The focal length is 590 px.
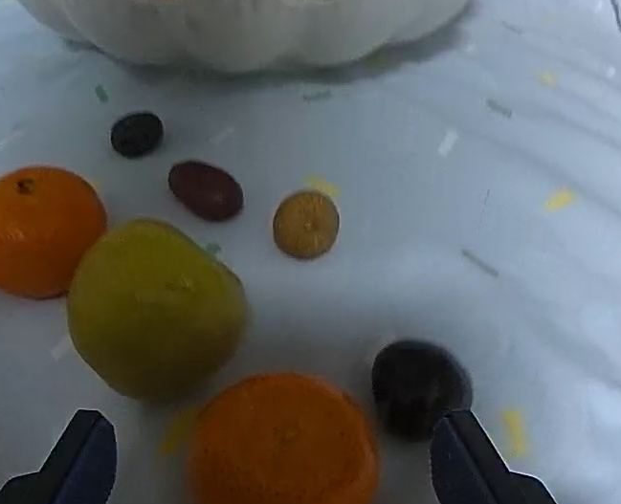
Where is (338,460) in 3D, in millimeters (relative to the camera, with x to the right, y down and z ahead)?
(6, 44, 121)

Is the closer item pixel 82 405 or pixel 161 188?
pixel 82 405

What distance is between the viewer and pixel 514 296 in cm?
19.2

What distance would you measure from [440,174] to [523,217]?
3.8cm

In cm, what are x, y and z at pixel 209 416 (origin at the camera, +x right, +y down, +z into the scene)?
(-2.3, 3.8, 13.0)

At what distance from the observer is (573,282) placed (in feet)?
0.650

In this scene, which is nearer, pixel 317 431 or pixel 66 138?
pixel 317 431

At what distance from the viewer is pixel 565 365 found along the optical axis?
0.174 metres

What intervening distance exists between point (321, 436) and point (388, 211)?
4.42 inches

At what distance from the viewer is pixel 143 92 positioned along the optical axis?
0.264 m

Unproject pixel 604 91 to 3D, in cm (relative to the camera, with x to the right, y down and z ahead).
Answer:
(16.9, -9.1, 29.9)

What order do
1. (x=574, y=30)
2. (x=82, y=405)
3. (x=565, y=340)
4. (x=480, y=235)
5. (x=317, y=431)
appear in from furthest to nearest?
(x=574, y=30) → (x=480, y=235) → (x=565, y=340) → (x=82, y=405) → (x=317, y=431)

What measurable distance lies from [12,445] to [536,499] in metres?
0.135

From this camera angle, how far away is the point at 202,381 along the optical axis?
0.538 feet

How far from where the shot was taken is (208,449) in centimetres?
12.5

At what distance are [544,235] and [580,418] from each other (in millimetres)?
78

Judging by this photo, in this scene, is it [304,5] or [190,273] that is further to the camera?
[304,5]

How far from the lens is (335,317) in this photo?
0.599ft

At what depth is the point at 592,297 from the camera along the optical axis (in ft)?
0.636

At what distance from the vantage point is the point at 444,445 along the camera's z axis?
109 millimetres

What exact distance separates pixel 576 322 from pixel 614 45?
0.264 metres

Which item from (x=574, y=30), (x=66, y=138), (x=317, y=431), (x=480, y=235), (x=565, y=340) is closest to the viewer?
(x=317, y=431)

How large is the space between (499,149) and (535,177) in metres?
0.021
